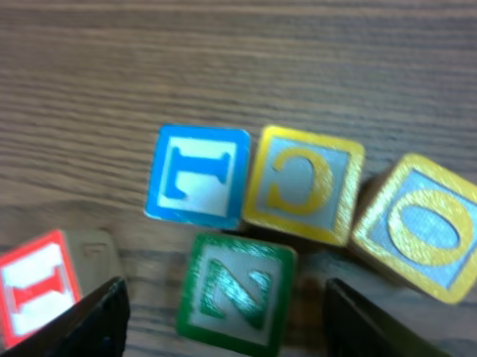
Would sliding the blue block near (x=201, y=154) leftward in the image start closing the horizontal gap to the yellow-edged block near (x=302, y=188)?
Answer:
no
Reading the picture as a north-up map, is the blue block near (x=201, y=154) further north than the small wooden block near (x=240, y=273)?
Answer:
yes
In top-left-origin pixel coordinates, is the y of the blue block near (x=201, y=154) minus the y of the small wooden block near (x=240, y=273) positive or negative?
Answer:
negative
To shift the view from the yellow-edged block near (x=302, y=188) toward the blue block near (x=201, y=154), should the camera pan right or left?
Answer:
left
